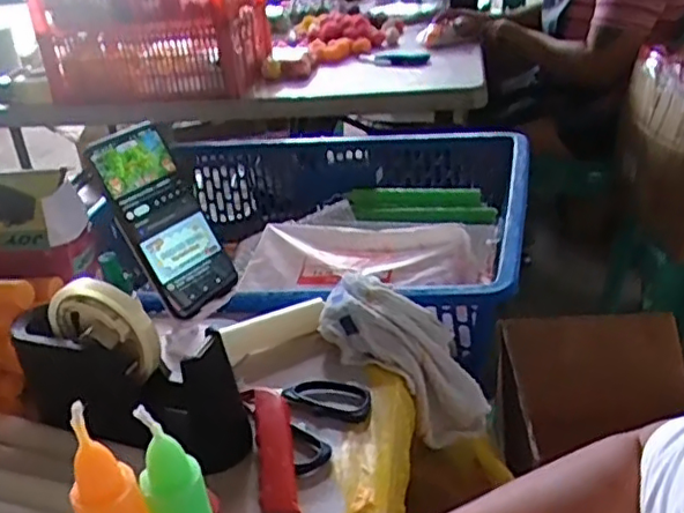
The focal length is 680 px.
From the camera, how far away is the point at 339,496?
480 millimetres

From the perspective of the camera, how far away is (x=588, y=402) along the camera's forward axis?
96.7 centimetres

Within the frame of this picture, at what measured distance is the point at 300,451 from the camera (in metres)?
0.516

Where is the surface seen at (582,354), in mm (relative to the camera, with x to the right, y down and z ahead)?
(332, 134, 940)

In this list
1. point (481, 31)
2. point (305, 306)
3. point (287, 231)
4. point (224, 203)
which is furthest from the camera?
point (481, 31)

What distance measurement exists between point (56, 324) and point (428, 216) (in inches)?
23.27

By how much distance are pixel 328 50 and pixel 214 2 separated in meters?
0.363

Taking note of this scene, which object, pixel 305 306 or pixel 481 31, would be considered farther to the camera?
pixel 481 31

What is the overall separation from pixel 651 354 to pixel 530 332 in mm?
165

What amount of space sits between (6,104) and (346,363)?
1343 millimetres

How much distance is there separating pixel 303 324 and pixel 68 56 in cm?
122.9

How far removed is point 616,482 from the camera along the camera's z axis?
386mm

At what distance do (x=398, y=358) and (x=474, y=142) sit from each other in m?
0.467

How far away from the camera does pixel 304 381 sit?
594mm

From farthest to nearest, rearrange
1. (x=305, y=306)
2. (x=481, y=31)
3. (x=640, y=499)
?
(x=481, y=31)
(x=305, y=306)
(x=640, y=499)

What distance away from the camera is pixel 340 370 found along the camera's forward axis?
59.3 centimetres

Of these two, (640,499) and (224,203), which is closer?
(640,499)

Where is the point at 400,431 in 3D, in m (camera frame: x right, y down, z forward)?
(0.046, 0.139, 0.543)

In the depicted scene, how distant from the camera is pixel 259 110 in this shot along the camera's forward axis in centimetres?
157.2

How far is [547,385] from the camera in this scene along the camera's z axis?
96.5 cm

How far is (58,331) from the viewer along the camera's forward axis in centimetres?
53.2

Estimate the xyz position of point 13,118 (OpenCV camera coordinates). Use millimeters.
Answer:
(-796, -334, 1652)

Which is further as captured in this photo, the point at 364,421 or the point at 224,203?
the point at 224,203
